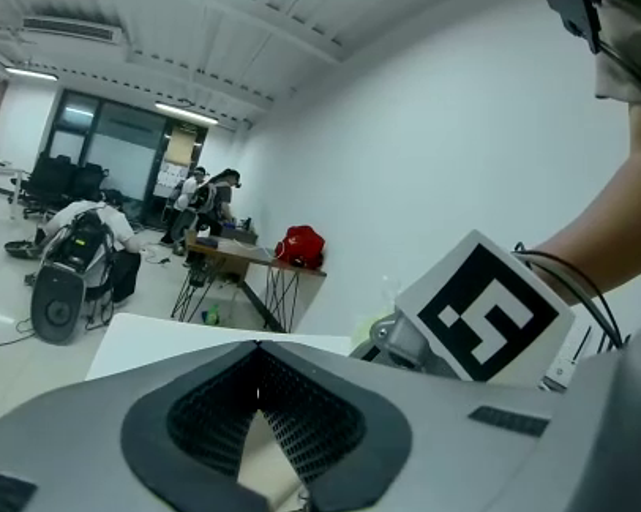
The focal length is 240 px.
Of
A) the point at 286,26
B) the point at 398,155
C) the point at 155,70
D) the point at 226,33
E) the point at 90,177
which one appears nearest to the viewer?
the point at 398,155

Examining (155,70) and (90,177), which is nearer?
(155,70)

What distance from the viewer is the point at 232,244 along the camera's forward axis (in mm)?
1638

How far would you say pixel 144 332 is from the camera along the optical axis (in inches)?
13.04

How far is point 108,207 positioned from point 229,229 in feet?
5.418

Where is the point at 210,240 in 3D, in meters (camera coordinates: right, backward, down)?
(-0.659, -1.339, -0.083)

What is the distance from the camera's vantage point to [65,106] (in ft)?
7.587

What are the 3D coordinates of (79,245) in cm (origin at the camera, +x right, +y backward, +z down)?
(-132.7, -90.9, -1.9)

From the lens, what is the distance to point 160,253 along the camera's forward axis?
113.50 inches

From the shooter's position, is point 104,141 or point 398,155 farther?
point 104,141

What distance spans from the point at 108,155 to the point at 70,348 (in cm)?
404.0

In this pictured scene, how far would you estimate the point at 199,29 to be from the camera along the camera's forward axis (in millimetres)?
1725

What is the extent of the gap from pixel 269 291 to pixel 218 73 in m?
3.249

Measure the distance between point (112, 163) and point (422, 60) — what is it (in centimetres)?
487.1

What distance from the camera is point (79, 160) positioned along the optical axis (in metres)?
2.763

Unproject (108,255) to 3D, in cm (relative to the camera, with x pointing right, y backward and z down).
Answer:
(-121.1, -103.7, 2.9)

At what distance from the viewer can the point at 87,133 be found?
8.847 feet

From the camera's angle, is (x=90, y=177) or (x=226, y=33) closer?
(x=226, y=33)

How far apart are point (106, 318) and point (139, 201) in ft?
10.976

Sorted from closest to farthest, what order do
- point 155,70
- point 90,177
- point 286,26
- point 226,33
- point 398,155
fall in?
point 398,155 → point 286,26 → point 226,33 → point 155,70 → point 90,177

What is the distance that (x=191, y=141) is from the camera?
11.898 ft

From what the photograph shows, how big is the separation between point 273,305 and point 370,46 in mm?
2583

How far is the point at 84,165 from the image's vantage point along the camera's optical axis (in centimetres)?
283.2
